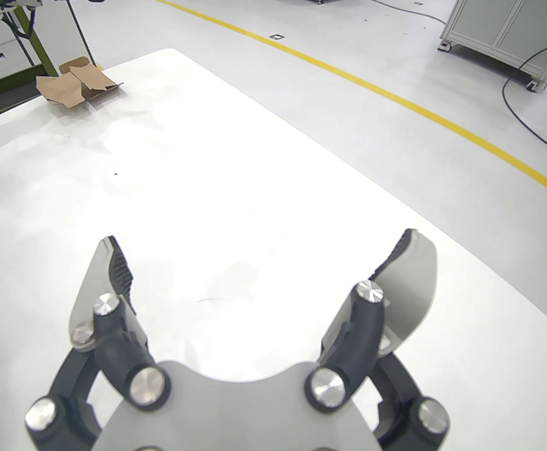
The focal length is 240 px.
How much is the distance from the spot at pixel column 238, row 364 to the worktop near column 238, row 167, in cm? No need to be exact. Answer in JSON.
Answer: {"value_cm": 28}
Estimate how far from the lens the worktop near column 238, row 167 is. Give it in cm. No need to be exact. Answer in JSON.
Answer: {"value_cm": 39}
Tell me how far it is between the spot at pixel column 13, row 382 and the spot at pixel column 319, row 76. Give it in cm. No need to be exact. Answer in JSON.
Answer: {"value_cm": 220}
Depth check: which is nearer the camera, the spot at pixel column 238, row 364 or the spot at pixel column 339, row 189? Answer in JSON.
Answer: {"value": "spot at pixel column 238, row 364"}
What's the spatial distance between the spot at pixel column 44, row 294 and the spot at pixel column 339, row 189, in cm? No need to be exact. Answer in JSON.
Answer: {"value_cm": 42}
how far is the spot at pixel column 38, row 366 from the spot at pixel column 104, row 122 in real life
Give it in cm. No need to be exact. Answer in JSON.
Answer: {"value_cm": 42}
